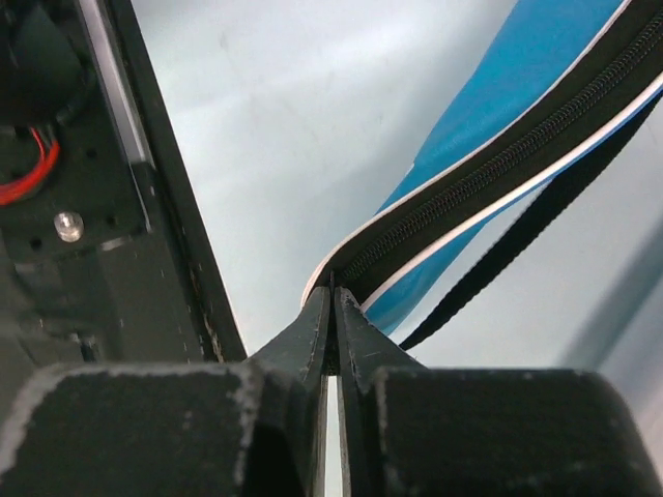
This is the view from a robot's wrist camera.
The point at [393, 51] appears at a camera distance of 27.2 cm.
Weighing the point at [314, 88] against the point at [54, 271] for camera distance, the nearer is the point at [54, 271].
The point at [143, 255] has a depth from the camera of 23.1 cm.
The vector from the point at [84, 299] to the point at [314, 88] has a length of 18.7 cm.
